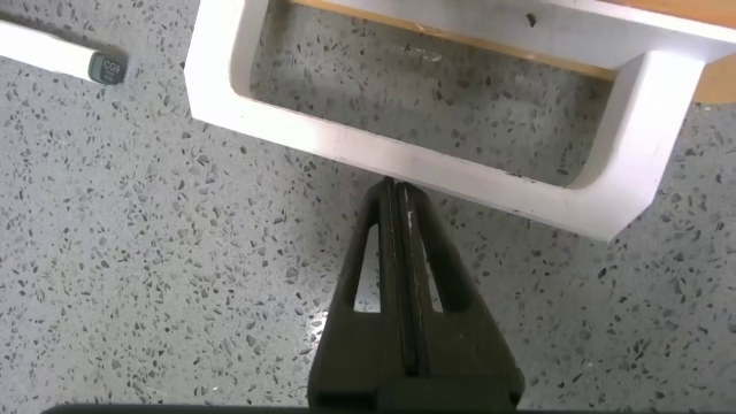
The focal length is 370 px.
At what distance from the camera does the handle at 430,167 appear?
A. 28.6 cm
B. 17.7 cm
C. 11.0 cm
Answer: C
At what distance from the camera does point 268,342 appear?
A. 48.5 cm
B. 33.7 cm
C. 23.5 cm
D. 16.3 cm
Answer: D
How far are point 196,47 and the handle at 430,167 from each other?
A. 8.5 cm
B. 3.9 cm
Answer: A
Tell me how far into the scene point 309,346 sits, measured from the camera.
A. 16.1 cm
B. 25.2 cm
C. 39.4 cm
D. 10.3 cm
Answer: A
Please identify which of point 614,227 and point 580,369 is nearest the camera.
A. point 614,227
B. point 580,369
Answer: A
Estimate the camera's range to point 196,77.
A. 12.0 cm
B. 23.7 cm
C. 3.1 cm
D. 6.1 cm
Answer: A
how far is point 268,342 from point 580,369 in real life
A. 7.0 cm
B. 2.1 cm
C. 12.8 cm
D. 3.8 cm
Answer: C
